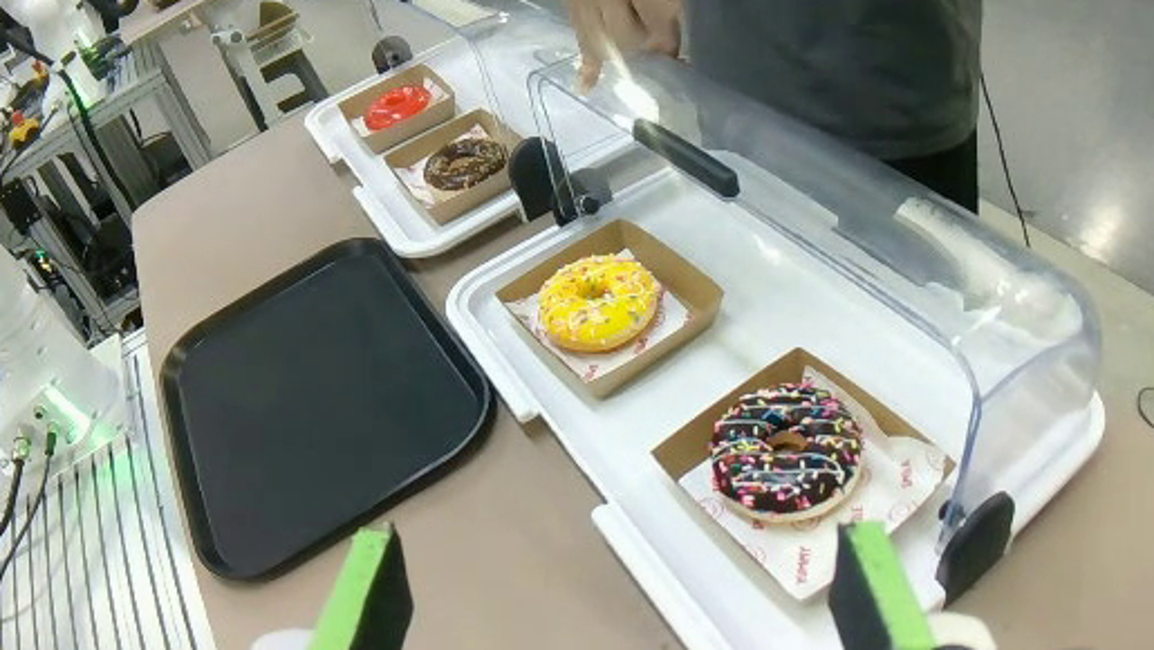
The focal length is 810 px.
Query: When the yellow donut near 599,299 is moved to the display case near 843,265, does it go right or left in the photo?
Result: right
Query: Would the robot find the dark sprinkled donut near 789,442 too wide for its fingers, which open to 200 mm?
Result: no
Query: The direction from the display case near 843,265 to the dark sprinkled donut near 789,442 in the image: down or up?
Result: down
